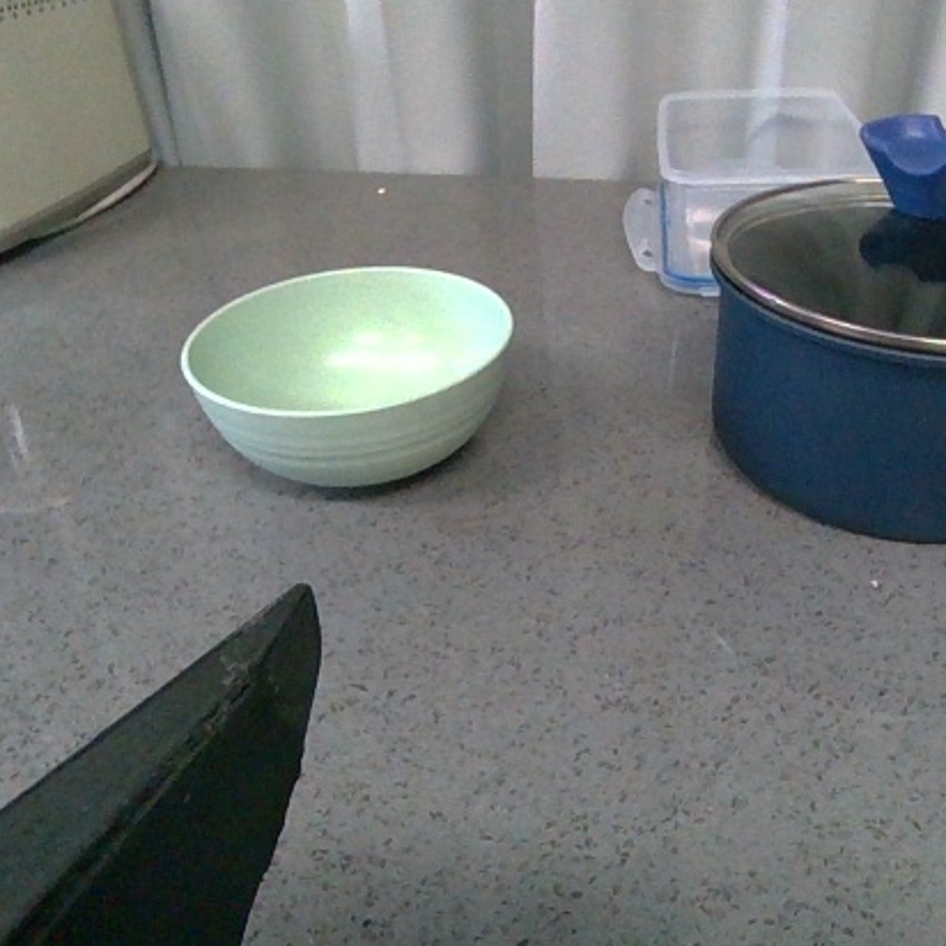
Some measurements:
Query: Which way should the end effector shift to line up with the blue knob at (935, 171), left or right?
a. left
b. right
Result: b
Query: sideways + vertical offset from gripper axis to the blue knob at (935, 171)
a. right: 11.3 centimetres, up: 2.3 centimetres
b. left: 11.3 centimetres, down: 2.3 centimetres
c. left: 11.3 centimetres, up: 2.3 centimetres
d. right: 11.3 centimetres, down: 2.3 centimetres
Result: d
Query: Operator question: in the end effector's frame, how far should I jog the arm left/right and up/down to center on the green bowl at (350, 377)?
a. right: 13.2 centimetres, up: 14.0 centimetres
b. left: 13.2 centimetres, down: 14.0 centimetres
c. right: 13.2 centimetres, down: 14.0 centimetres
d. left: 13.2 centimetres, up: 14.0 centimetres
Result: b
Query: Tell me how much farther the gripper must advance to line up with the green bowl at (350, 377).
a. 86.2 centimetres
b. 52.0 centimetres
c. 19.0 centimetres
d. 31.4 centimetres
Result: d
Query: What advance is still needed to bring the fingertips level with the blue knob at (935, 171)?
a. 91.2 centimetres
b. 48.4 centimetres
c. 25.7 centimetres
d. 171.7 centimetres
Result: c
